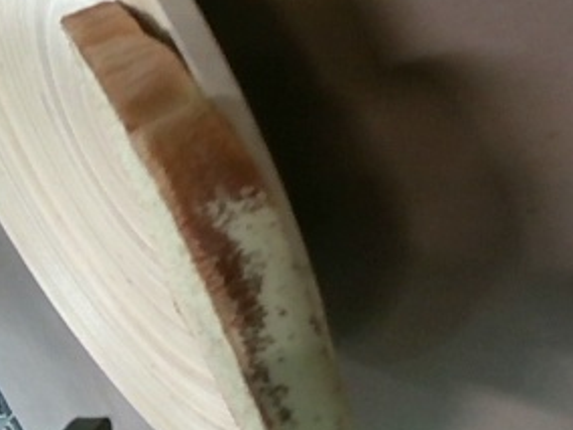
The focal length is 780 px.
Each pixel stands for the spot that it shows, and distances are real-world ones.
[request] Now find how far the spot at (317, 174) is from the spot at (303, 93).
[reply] 27 mm
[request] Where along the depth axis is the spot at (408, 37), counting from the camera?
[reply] 178 mm
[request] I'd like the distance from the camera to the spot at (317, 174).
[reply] 240 mm
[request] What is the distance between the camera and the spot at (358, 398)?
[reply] 295 mm
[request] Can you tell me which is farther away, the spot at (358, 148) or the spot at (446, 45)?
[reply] the spot at (358, 148)
